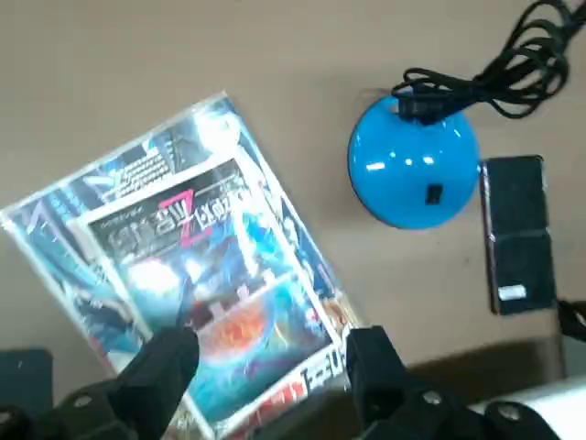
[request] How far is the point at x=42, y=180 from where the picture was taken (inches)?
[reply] 11.8 in
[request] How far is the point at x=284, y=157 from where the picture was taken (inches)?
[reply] 13.3 in
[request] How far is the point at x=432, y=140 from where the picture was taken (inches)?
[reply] 13.8 in
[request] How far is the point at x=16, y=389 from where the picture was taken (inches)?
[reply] 11.7 in
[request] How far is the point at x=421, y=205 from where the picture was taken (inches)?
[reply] 13.9 in
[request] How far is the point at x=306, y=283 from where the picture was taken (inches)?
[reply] 13.1 in
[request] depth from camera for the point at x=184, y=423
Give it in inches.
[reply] 12.4 in
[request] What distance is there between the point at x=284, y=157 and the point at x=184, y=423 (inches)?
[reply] 10.2 in
